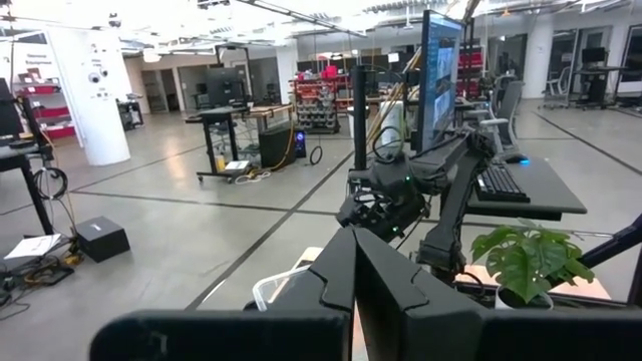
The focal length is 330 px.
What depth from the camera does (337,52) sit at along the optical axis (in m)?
5.96

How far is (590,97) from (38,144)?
8.21 meters

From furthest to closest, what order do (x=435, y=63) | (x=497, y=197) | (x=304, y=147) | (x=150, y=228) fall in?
(x=304, y=147) → (x=150, y=228) → (x=497, y=197) → (x=435, y=63)

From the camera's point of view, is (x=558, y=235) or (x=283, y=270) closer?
(x=558, y=235)

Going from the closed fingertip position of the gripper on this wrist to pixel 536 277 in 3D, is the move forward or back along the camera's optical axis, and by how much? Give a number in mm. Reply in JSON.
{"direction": "forward", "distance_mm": 438}

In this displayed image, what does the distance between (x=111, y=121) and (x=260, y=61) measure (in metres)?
2.72

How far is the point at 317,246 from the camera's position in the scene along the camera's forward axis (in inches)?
109.68

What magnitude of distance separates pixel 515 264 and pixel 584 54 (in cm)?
716.2

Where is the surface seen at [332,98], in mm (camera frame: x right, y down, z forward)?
(161, -1570, 6025)

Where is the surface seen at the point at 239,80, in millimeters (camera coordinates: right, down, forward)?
(-1226, -1489, 4695)

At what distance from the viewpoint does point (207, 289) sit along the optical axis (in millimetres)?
2324

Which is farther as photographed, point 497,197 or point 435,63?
point 497,197

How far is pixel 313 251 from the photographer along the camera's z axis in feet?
3.31

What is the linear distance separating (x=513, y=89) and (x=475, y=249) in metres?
3.33

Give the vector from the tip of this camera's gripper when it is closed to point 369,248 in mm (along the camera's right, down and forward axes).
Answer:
(2, -1, -21)

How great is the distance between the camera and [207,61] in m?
6.12

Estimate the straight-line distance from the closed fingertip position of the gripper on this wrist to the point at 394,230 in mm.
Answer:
479

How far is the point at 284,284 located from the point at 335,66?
228.76 inches

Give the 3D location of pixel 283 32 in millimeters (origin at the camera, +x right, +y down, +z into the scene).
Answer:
(-726, -2707, 5802)

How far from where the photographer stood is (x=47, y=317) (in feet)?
7.08

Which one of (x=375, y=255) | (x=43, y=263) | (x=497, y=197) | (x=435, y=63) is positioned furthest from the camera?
(x=43, y=263)

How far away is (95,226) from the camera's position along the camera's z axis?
3.04m

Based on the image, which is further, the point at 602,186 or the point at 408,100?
the point at 602,186

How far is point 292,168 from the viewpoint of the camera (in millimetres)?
4938

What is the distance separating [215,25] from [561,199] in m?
5.96

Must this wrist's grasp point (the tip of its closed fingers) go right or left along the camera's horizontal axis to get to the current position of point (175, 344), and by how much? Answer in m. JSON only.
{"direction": "left", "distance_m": 0.026}

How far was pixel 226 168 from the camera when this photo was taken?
15.741 feet
